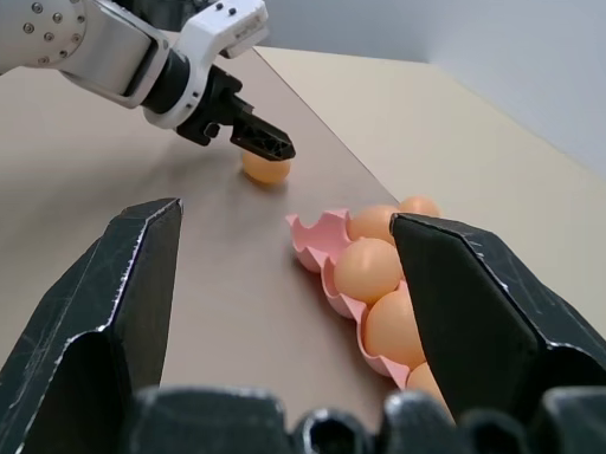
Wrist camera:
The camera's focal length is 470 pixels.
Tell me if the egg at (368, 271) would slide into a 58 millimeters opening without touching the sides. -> Yes.
